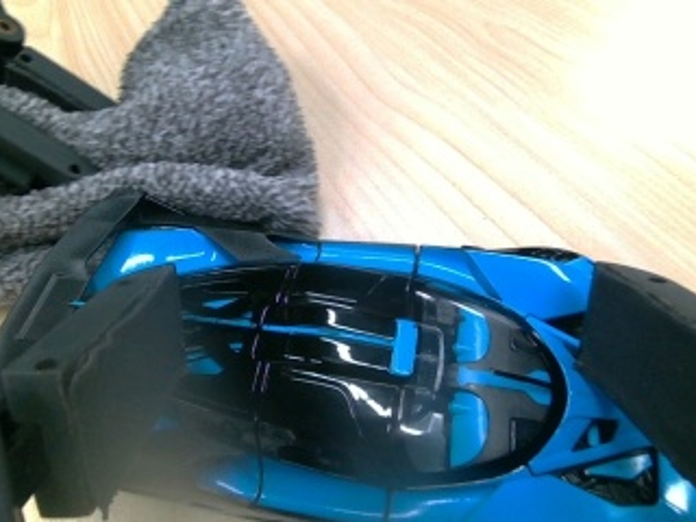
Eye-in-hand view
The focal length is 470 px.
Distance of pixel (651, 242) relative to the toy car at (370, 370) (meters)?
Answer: about 0.096 meters
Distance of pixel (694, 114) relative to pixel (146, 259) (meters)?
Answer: about 0.178 meters
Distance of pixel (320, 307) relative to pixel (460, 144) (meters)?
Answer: about 0.094 meters
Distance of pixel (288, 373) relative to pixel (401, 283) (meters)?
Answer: about 0.031 meters
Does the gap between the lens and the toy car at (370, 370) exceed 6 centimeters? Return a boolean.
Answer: true
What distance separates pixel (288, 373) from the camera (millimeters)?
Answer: about 92 millimeters
